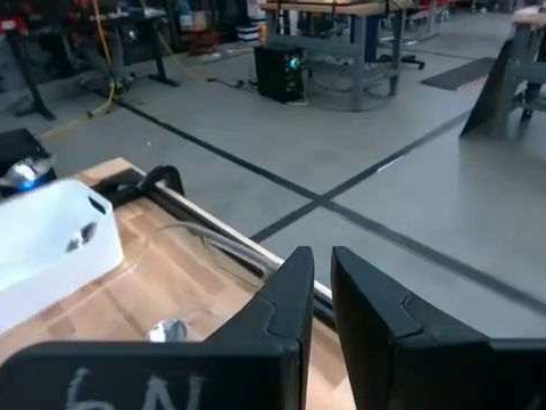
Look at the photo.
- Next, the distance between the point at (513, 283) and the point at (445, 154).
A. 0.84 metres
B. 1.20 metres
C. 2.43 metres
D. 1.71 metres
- B
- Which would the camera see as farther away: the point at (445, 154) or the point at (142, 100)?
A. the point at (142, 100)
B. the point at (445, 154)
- A
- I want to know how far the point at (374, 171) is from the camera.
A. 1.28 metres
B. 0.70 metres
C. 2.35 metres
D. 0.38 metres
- C
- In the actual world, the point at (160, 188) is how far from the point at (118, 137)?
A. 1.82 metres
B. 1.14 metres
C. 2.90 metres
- C
